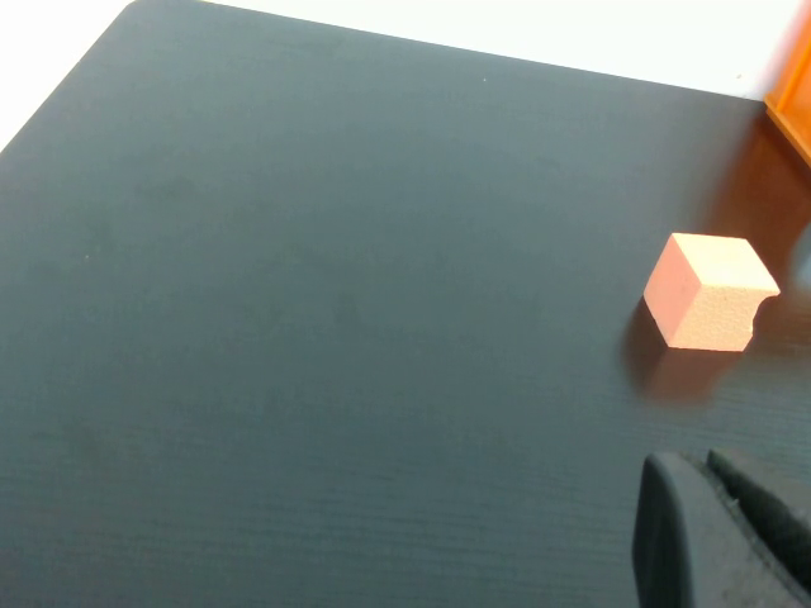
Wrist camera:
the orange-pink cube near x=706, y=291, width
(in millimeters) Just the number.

52

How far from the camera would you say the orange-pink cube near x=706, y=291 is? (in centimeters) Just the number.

32.3

